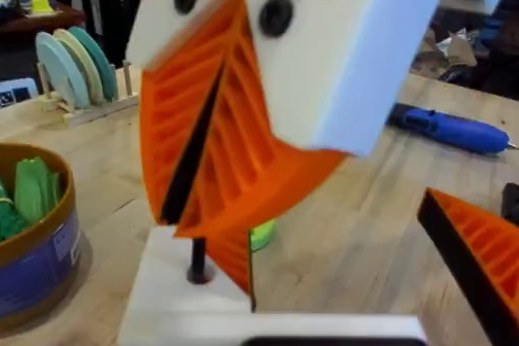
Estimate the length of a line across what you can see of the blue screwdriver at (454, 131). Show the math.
Actual size: about 4.3 cm
Endpoints: (451, 144), (459, 117)
Apparent size = sqrt((459 - 451)^2 + (144 - 117)^2) = 28 px
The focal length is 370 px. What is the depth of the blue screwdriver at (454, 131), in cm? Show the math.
Depth = focal length * actual size / apparent size = 370 * 4.3 / 28 = 56.8 cm
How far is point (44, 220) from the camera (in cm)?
25.8
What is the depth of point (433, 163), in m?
0.57
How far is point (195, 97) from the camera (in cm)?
14.2
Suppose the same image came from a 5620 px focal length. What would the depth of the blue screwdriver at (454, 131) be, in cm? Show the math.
Depth = focal length * actual size / apparent size = 5620 * 4.3 / 28 = 863.1 cm
